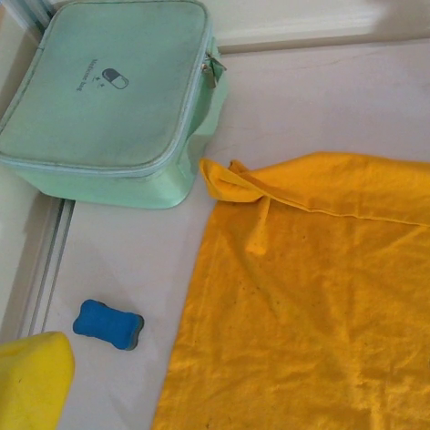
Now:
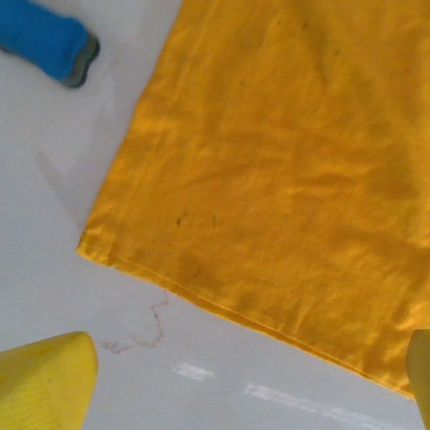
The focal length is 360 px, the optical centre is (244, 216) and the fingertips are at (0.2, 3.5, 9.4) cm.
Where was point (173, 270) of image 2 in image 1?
out of view
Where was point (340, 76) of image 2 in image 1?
[283, 313]
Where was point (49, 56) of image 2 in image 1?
[118, 336]
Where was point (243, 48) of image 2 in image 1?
[227, 307]
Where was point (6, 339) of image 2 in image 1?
out of view
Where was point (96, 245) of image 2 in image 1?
out of view
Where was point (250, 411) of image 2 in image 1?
out of view
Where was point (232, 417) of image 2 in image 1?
out of view
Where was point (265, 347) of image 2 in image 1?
out of view
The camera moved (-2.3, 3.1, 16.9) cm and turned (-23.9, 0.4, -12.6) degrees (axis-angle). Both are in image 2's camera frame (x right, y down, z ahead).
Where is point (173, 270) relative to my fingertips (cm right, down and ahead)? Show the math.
In image 1: out of view, so can't triangulate
Estimated depth ≈ 22.2 cm
Right of the camera = (x - centre x) · depth / focal length = (173 - 244) · 22.2 / 360 = -4.4 cm
Down from the camera = (y - centre y) · depth / focal length = (270 - 216) · 22.2 / 360 = 3.3 cm
Offset = (right, down, depth) - fingertips = (-4.4, 3.3, 22.2) - (0.2, 3.5, 9.4) = (-4.6, -0.2, 12.8) cm
Would the fingertips close on that exact spot? no
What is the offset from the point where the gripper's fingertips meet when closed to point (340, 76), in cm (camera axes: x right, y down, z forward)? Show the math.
In image 1: (283, 313)
Lens distortion: small
Without the rotation = (283, 313) rotated by (23.9, -0.4, 12.6) degrees = (274, 167)
Parallax in y = 167 - 76 = 91 px
Pixels from centre = 167 - 216 = -49 px
Depth = (focal length · move down - pixels from centre · move ahead) / parallax = (360 · 3.1 - (-49) · 16.9) / 91 = (1116 - (-828.1)) / 91 = 1944.1 / 91 = 21.4 cm
Right of the camera = (x - centre x) · depth / focal length = (340 - 244) · 21.4 / 360 = 5.7 cm
Down from the camera = (y - centre y) · depth / focal length = (76 - 216) · 21.4 / 360 = -8.3 cm
Offset = (right, down, depth) - fingertips = (5.7, -8.3, 21.4) - (0.2, 3.5, 9.4) = (5.5, -11.8, 12.0) cm
Would the fingertips close on that exact spot? no
